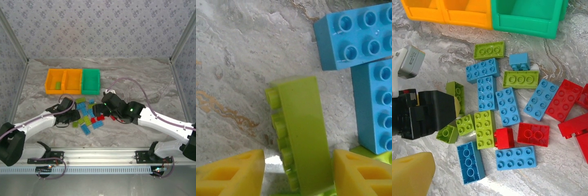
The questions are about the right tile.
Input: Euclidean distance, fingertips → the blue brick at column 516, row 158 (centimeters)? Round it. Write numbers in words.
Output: Seventeen centimetres.
